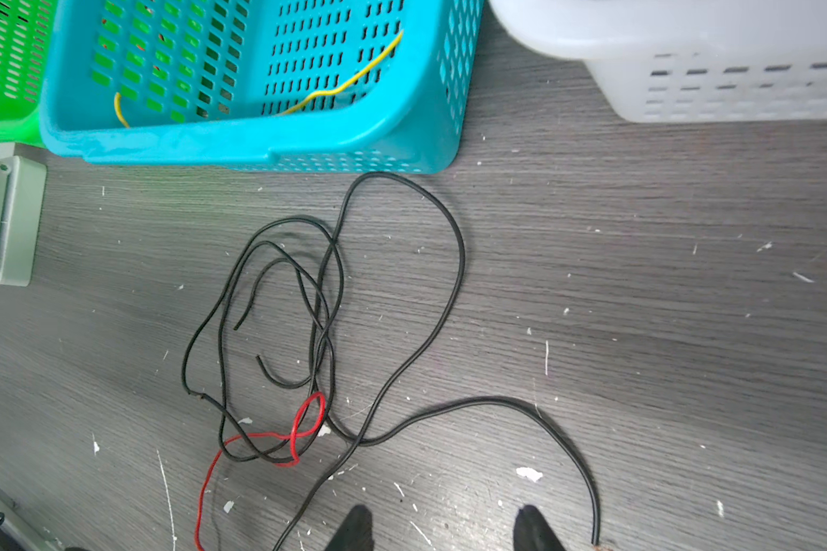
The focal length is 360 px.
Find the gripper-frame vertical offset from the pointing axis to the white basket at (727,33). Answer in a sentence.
Move the gripper 10.5 cm up.
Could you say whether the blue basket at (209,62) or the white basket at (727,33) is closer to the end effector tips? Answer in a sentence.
Go with the white basket.
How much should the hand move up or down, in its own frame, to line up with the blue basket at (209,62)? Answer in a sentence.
Go 12.5 cm up.
